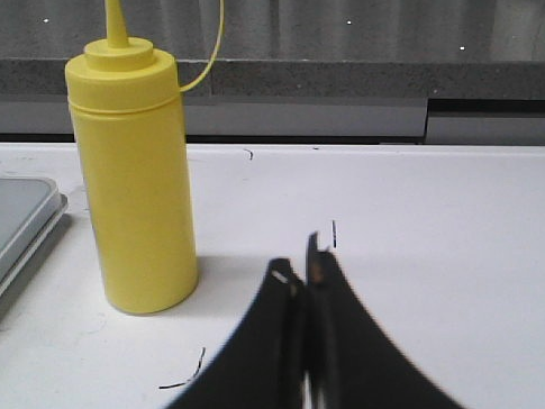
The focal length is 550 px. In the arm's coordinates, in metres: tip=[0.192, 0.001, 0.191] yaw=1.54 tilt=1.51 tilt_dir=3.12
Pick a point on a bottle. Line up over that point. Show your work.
Bottle: at (134, 182)
Going straight down, the gripper lands: below the picture
Error right in the picture ≈ -0.100 m
Error up in the picture ≈ 0.191 m
Picture right, in the arm's axes = (cos(yaw), sin(yaw)) = (cos(1.54), sin(1.54)) = (0.031, 1.000)
Picture up, in the arm's axes = (-sin(yaw), cos(yaw)) = (-1.000, 0.031)
Move = error right * picture right + error up * picture up = -0.100 * (0.031, 1.000) + 0.191 * (-1.000, 0.031) = (-0.194, -0.094) m
Target = tip + move = (0.192, 0.001) + (-0.194, -0.094) = (-0.002, -0.093) m
Length of the move = sqrt((-0.194)^2 + (-0.094)^2) = 0.216 m
Lined up before the move (within 0.02 m)? 0.216 >= 0.02, so no
